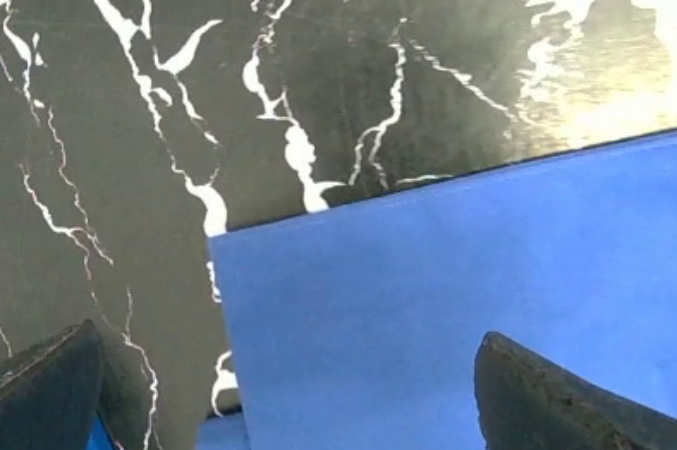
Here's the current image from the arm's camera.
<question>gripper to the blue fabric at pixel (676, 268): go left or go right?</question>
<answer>Right.</answer>
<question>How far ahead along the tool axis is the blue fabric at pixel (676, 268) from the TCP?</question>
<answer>34 mm.</answer>
